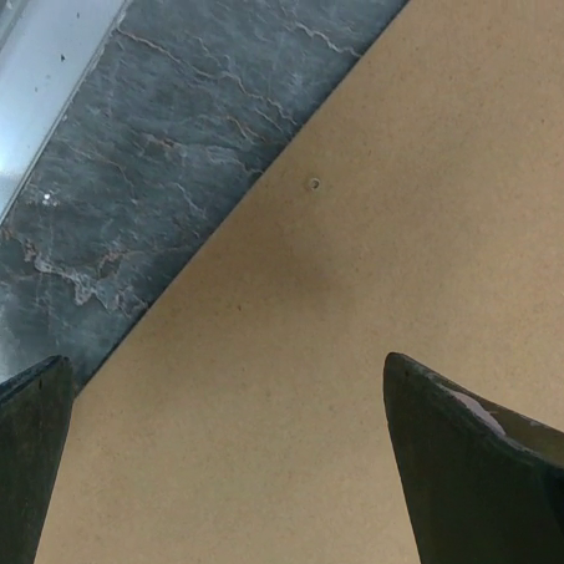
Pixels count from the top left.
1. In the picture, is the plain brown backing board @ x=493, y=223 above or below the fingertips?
above
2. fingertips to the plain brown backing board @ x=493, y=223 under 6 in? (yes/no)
yes
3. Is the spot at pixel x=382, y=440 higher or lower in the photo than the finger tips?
lower
